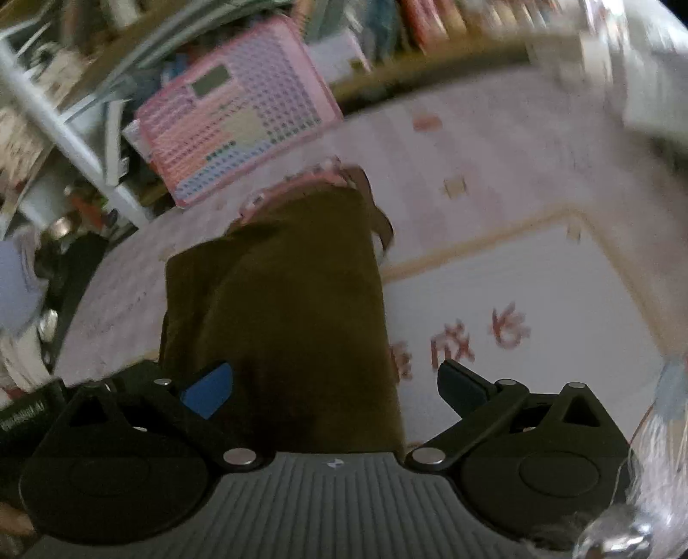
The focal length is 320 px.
farther from camera (point (86, 205) vs point (480, 62))	Point (86, 205).
point (449, 425) z-depth	152 millimeters.
point (492, 129) behind point (473, 323) (depth)	100 millimeters.
lens-to-point (160, 198) distance	601 millimeters.
distance camera to point (380, 241)	254 millimeters.
distance from point (86, 205) to point (160, 198)	205 millimeters.
point (480, 62) / point (380, 241) distance	418 millimeters.
